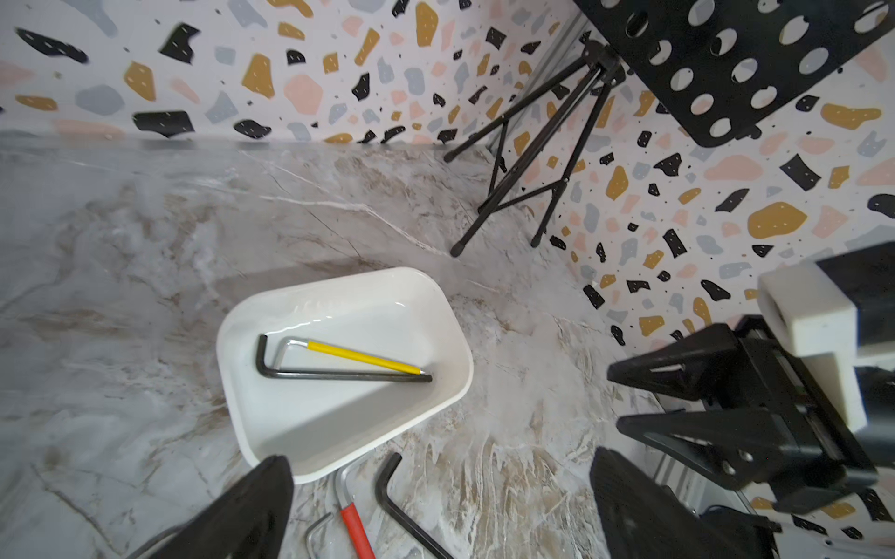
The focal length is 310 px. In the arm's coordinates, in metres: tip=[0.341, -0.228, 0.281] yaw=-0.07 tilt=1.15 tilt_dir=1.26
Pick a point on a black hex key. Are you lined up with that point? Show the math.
Black hex key: pixel (339, 375)
Going straight down, the gripper lands at: (305, 509)
Error right in the image ≈ 0.005 m
Error up in the image ≈ 0.117 m
Image right, in the arm's axes = (cos(yaw), sin(yaw)) = (cos(-0.07), sin(-0.07)) = (0.998, -0.070)
Image up, in the arm's axes = (-sin(yaw), cos(yaw)) = (0.070, 0.998)
Move = error right · image right + error up · image up = 0.005 · (0.998, -0.070) + 0.117 · (0.070, 0.998) = (0.013, 0.116) m
Goal = tip + move = (0.341, -0.228) + (0.013, 0.116) = (0.354, -0.112) m
Distance to move = √(0.013² + 0.116²) = 0.117 m
Lined up (within 0.02 m)? 0.117 ≥ 0.02, so no
